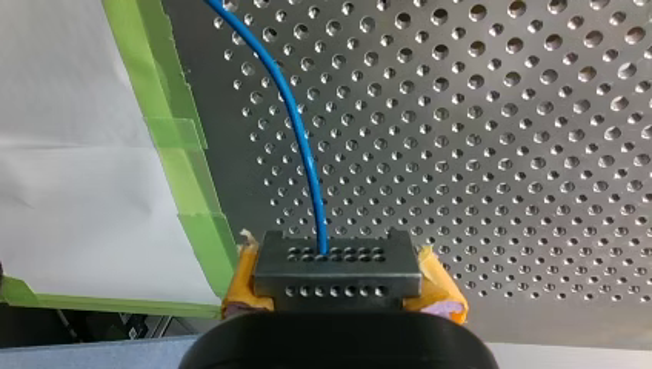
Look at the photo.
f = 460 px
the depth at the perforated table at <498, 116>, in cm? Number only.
28.7
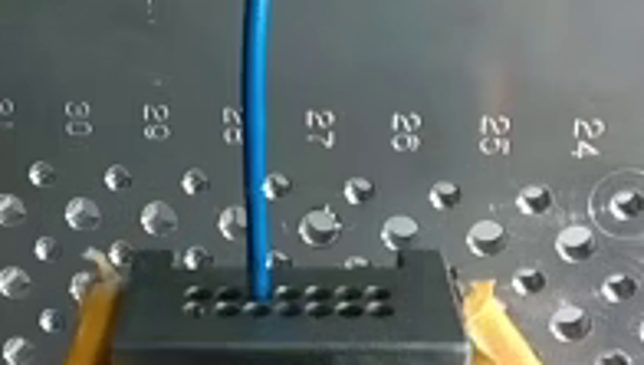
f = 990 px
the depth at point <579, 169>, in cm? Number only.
22.6
